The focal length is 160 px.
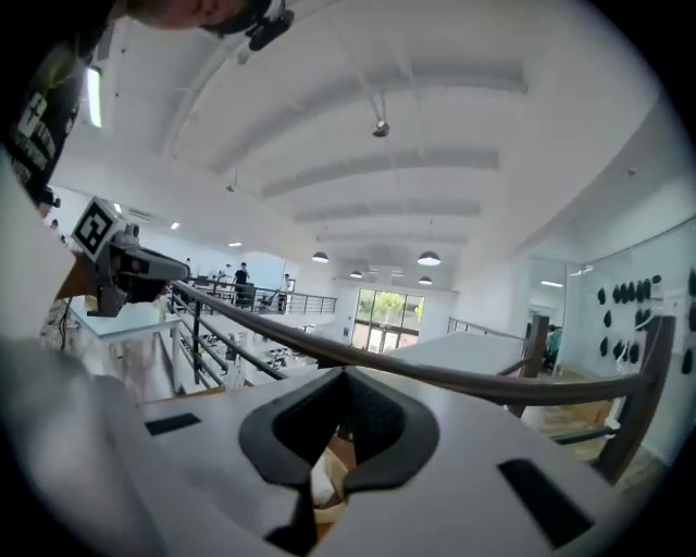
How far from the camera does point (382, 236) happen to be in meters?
5.497

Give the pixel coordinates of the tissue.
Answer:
(323,473)

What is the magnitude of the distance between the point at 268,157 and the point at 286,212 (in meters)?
2.381

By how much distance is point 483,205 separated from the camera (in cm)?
301.0

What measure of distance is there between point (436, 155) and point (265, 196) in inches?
166.07

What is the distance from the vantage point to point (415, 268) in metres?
6.593

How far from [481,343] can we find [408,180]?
3.148 meters

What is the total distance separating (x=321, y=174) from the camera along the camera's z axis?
3.248 metres

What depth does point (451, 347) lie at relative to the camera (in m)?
1.454

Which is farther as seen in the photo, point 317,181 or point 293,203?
point 293,203

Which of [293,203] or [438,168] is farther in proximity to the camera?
[293,203]

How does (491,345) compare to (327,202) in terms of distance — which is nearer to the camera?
(491,345)

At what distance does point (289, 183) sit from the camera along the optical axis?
3600 mm

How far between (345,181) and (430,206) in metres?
2.146

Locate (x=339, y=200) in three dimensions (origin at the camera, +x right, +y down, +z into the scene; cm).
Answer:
(-23.4, -220.5, 423.2)

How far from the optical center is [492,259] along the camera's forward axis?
2.754 metres

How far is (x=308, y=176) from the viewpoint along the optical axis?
3384 millimetres

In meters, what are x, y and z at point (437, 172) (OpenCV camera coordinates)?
(1.683, -2.052, 2.546)
